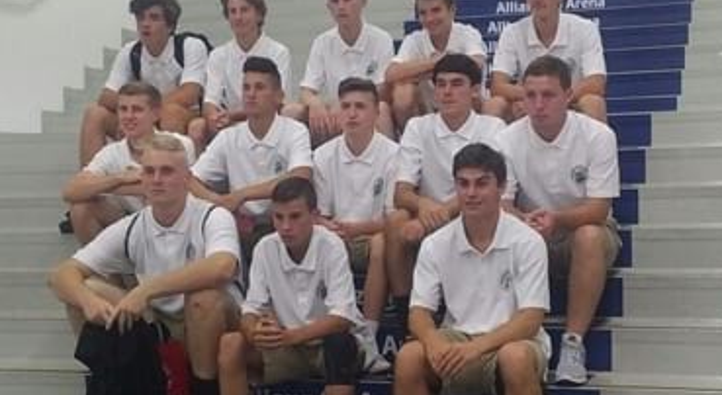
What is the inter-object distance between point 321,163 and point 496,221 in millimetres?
920

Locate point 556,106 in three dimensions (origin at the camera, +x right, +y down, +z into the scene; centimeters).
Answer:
(60, -28, 325)

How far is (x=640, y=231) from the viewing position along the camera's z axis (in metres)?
3.57

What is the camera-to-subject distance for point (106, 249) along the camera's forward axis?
330 centimetres

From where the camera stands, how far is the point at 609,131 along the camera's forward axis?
130 inches

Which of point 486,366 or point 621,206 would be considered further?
point 621,206

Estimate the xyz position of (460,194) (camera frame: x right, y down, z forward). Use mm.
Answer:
(267, -8, 2839)

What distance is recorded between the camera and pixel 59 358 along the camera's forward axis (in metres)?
3.65

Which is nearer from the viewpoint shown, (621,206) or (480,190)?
(480,190)

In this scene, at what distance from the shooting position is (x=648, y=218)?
375 cm

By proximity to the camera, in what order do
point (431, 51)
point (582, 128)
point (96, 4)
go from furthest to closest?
point (96, 4)
point (431, 51)
point (582, 128)

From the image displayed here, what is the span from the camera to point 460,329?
290 centimetres

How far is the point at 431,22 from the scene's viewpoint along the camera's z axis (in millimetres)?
4123

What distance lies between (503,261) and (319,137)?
4.43 ft

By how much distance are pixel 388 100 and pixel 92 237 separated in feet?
4.03

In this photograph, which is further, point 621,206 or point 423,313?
point 621,206

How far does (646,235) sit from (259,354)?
4.53ft

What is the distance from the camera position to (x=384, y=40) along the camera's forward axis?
177 inches

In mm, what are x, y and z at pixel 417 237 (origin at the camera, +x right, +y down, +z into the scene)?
(172, 120, 3218)

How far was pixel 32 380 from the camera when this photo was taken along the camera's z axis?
3528mm

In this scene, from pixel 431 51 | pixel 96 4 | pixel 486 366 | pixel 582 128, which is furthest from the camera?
pixel 96 4

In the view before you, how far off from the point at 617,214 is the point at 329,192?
40.7 inches

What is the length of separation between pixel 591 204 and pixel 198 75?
1.97m
